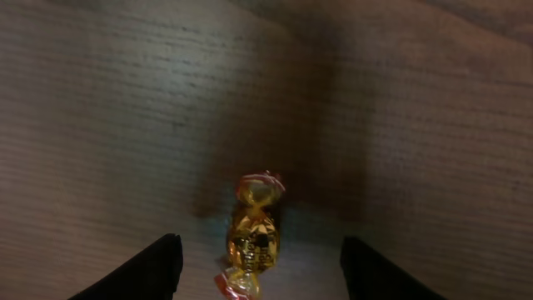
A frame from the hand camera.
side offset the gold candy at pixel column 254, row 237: Left by 0.5 cm
